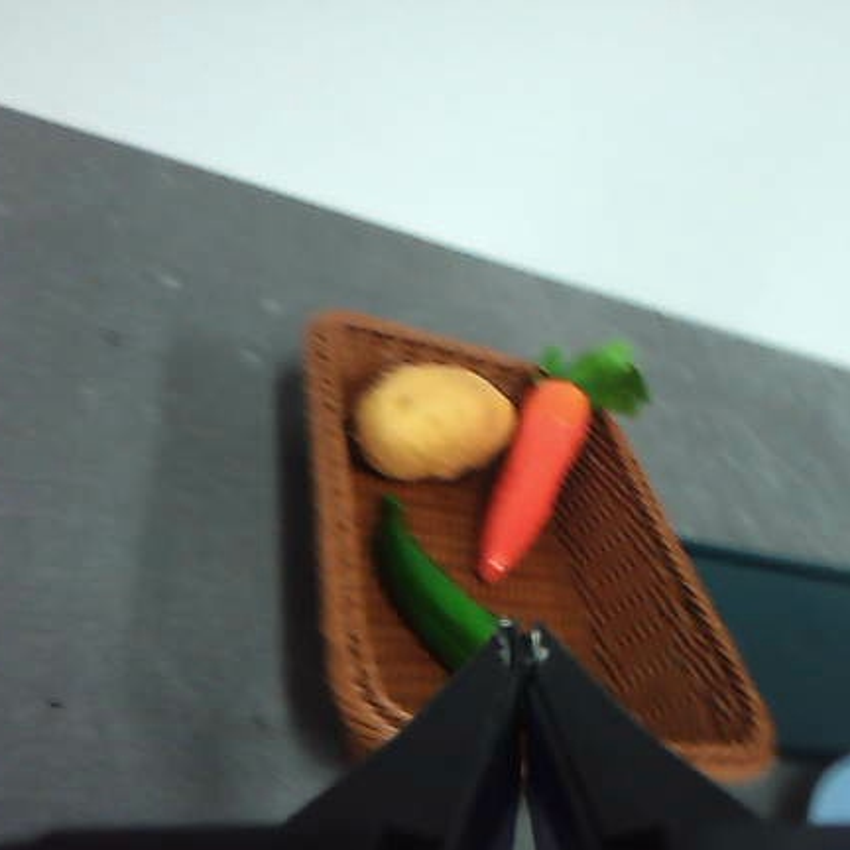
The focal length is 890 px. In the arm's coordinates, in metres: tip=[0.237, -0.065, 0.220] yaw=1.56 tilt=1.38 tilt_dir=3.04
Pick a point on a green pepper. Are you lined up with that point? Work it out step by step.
Green pepper: at (431, 587)
Where the gripper would land if it went straight down: below the image
Gap right in the image ≈ 0.032 m
Gap up in the image ≈ 0.214 m
Image right, in the arm's axes = (cos(yaw), sin(yaw)) = (cos(1.56), sin(1.56)) = (0.011, 1.000)
Image up, in the arm's axes = (-sin(yaw), cos(yaw)) = (-1.000, 0.011)
Move = gap right × image right + gap up × image up = 0.032 × (0.011, 1.000) + 0.214 × (-1.000, 0.011) = (-0.214, 0.034) m
Target = tip + move = (0.237, -0.065) + (-0.214, 0.034) = (0.023, -0.031) m
Length of the move = √((-0.214)² + 0.034²) = 0.217 m
Lined up (within 0.02 m)? 0.217 ≥ 0.02, so no
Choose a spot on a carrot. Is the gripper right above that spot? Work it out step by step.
Carrot: at (532, 475)
Where the gripper would land if it went straight down: below the image
Gap right in the image ≈ 0.074 m
Gap up in the image ≈ 0.307 m
Image right, in the arm's axes = (cos(yaw), sin(yaw)) = (cos(1.56), sin(1.56)) = (0.011, 1.000)
Image up, in the arm's axes = (-sin(yaw), cos(yaw)) = (-1.000, 0.011)
Move = gap right × image right + gap up × image up = 0.074 × (0.011, 1.000) + 0.307 × (-1.000, 0.011) = (-0.306, 0.077) m
Target = tip + move = (0.237, -0.065) + (-0.306, 0.077) = (-0.069, 0.012) m
Length of the move = √((-0.306)² + 0.077²) = 0.316 m
Lined up (within 0.02 m)? 0.316 ≥ 0.02, so no
